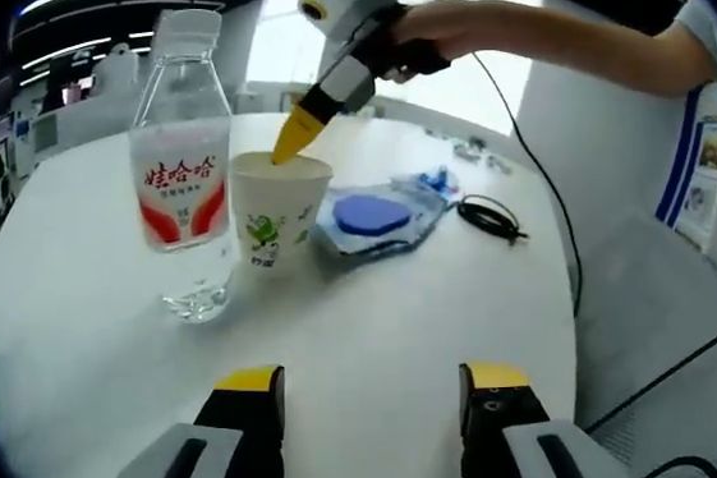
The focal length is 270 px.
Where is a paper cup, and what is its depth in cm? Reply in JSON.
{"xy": [275, 198], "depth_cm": 15.5}
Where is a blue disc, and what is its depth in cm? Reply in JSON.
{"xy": [363, 215], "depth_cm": 29.6}
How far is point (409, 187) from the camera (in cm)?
39.0
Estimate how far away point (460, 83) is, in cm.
204.2
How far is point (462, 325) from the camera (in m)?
0.20
